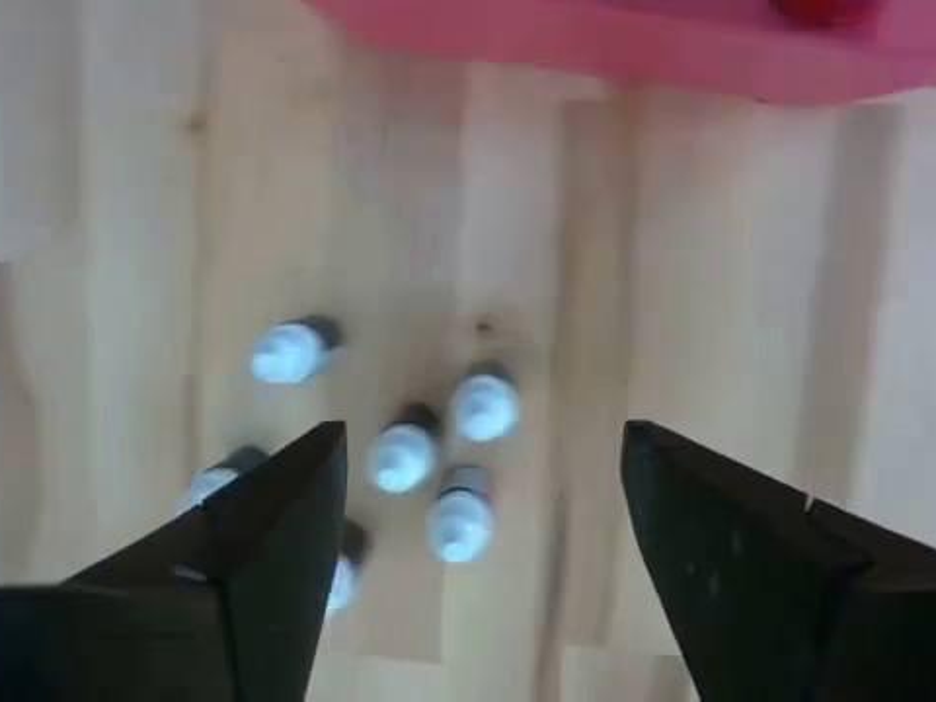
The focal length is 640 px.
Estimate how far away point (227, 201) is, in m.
0.22
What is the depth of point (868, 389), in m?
0.20
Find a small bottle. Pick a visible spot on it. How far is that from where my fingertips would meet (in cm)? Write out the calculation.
Where the fingertips would meet: at (499, 457), depth: about 10.9 cm
Small bottle: at (461, 515), depth: about 18.3 cm
Ahead = object depth - fingertip depth = 18.3 - 10.9 = 7.4 cm
Right of the fingertips: about -0.4 cm
Down from the fingertips: about 3.0 cm
Distance = sqrt(ahead^2 + right^2 + down^2) = sqrt(7.4^2 + (-0.4)^2 + 3.0^2) = 8.0 cm
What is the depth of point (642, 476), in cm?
10.1
